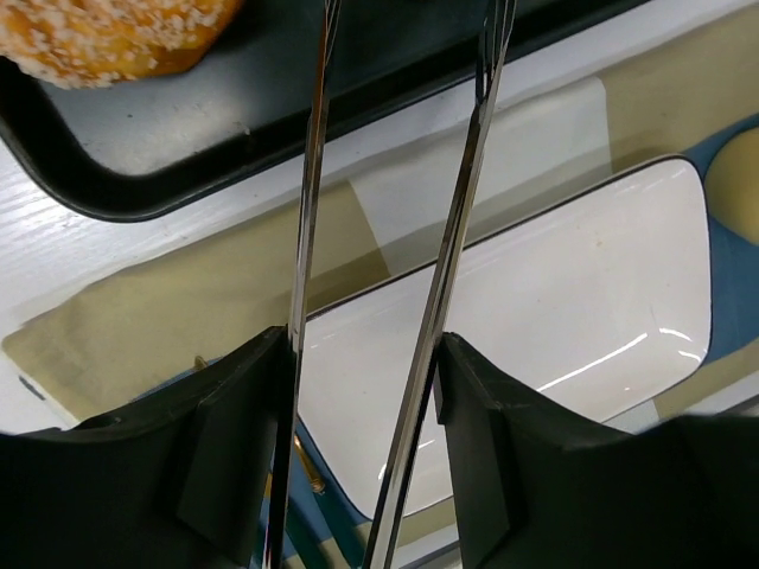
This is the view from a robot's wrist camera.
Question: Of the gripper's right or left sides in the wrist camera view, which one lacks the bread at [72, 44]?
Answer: Right.

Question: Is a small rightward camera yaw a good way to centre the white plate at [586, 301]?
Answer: Yes.

